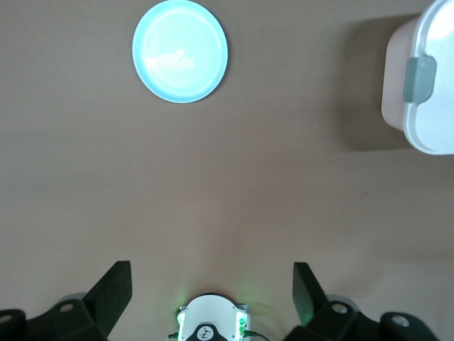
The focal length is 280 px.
**Need the vertical delta between the gripper's pointing axis and the box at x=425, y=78 in gripper coordinates. In inches, please. Round it. Reply in plain English.**
In the wrist view, the vertical jog that puts the tool tip in line with the box is 7 in up.

**Which way is the box from the gripper, left or right? Reply in plain English.**
Horizontally, the box is offset from the gripper to the right.

**Quick check: fingertips to the box, along the approach axis, how far? In inches, please. Round it. Reply in plain English.**
For the fingertips to be even with the box, the arm must advance 10 in.

